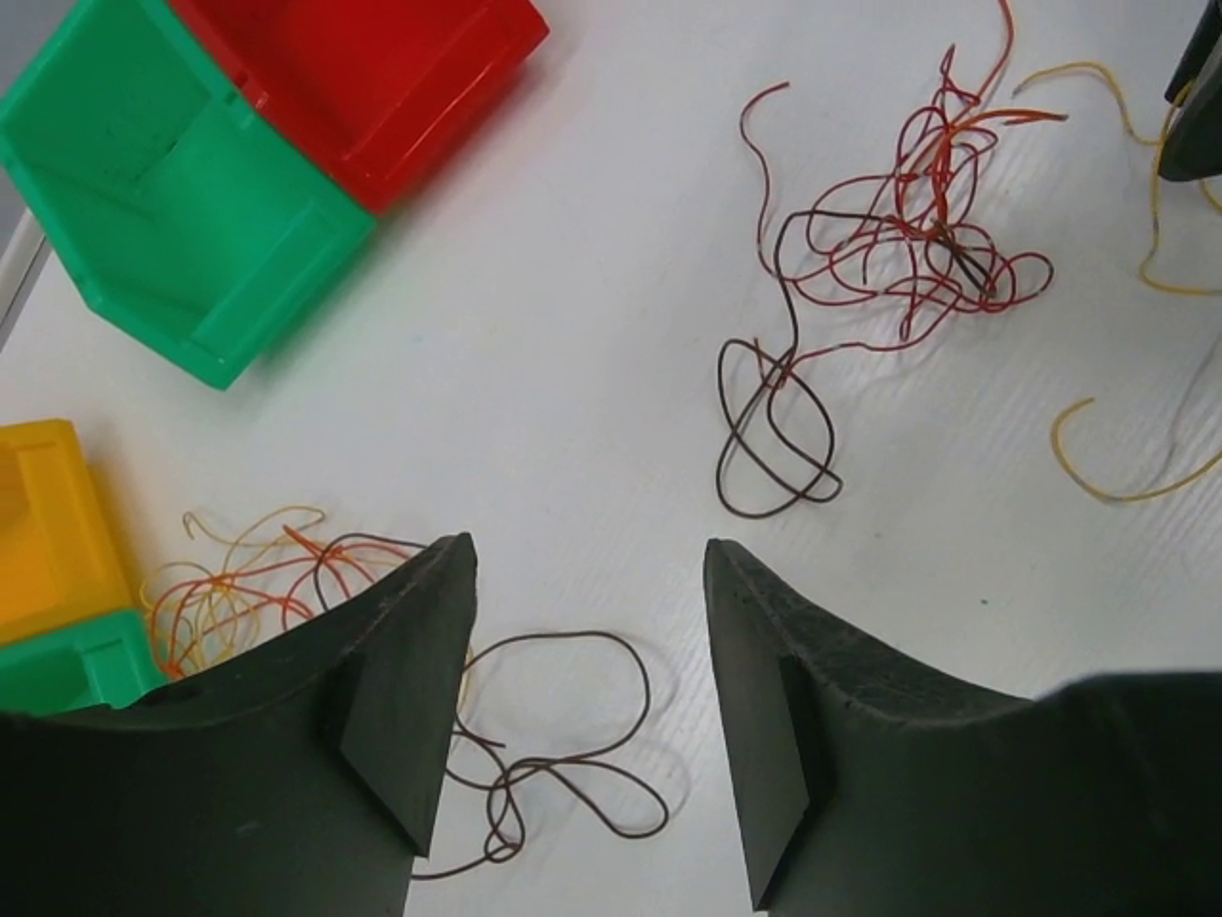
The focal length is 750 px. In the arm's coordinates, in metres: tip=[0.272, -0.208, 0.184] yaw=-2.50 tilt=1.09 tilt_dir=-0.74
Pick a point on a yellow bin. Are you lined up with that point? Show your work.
Yellow bin: pixel (62, 572)
Going straight down, the gripper lands at: (749, 572)
Offset right in the image ≈ -0.342 m
Offset up in the image ≈ 0.005 m
Image right, in the arm's axes = (cos(yaw), sin(yaw)) = (cos(-2.50), sin(-2.50)) = (-0.801, -0.598)
Image up, in the arm's axes = (-sin(yaw), cos(yaw)) = (0.598, -0.801)
Move = offset right × image right + offset up × image up = -0.342 × (-0.801, -0.598) + 0.005 × (0.598, -0.801) = (0.277, 0.201) m
Goal = tip + move = (0.272, -0.208) + (0.277, 0.201) = (0.549, -0.007) m
Distance to move = √(0.277² + 0.201²) = 0.342 m
Lined up (within 0.02 m)? 0.342 ≥ 0.02, so no
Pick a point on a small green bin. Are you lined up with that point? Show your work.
Small green bin: pixel (197, 230)
Going straight down, the gripper lands at: (749, 572)
Offset right in the image ≈ -0.305 m
Offset up in the image ≈ 0.199 m
Image right, in the arm's axes = (cos(yaw), sin(yaw)) = (cos(-2.50), sin(-2.50)) = (-0.801, -0.598)
Image up, in the arm's axes = (-sin(yaw), cos(yaw)) = (0.598, -0.801)
Move = offset right × image right + offset up × image up = -0.305 × (-0.801, -0.598) + 0.199 × (0.598, -0.801) = (0.363, 0.023) m
Goal = tip + move = (0.272, -0.208) + (0.363, 0.023) = (0.635, -0.185) m
Distance to move = √(0.363² + 0.023²) = 0.364 m
Lined up (within 0.02 m)? 0.364 ≥ 0.02, so no
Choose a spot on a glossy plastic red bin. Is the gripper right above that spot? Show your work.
Glossy plastic red bin: pixel (375, 86)
Going straight down, the gripper lands at: (749, 572)
Offset right in the image ≈ -0.181 m
Offset up in the image ≈ 0.254 m
Image right, in the arm's axes = (cos(yaw), sin(yaw)) = (cos(-2.50), sin(-2.50)) = (-0.801, -0.598)
Image up, in the arm's axes = (-sin(yaw), cos(yaw)) = (0.598, -0.801)
Move = offset right × image right + offset up × image up = -0.181 × (-0.801, -0.598) + 0.254 × (0.598, -0.801) = (0.297, -0.095) m
Goal = tip + move = (0.272, -0.208) + (0.297, -0.095) = (0.569, -0.303) m
Distance to move = √(0.297² + (-0.095)²) = 0.312 m
Lined up (within 0.02 m)? 0.312 ≥ 0.02, so no
